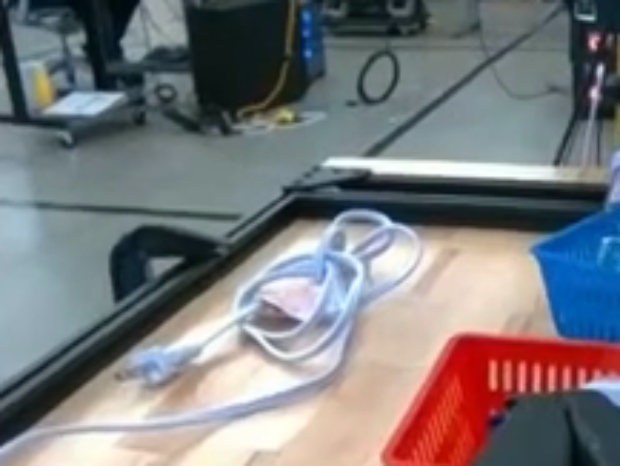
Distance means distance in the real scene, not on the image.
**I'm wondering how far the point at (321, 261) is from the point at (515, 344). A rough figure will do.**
They're about 22 centimeters apart.

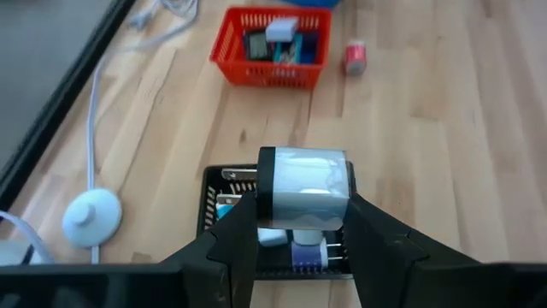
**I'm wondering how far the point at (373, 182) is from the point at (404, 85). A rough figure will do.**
They're about 16 centimeters apart.

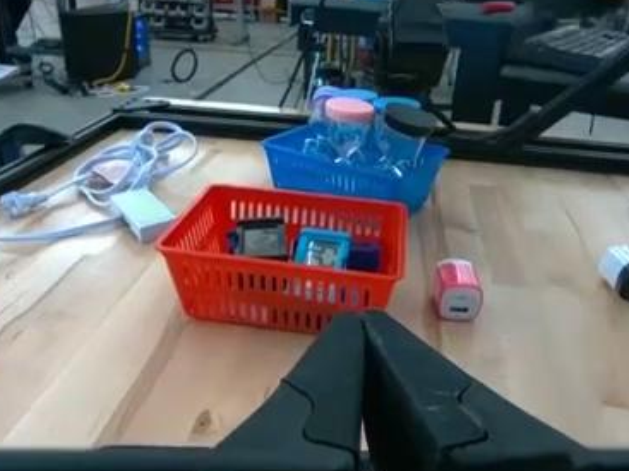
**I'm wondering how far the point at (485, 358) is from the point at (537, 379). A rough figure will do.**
They're about 3 centimeters apart.

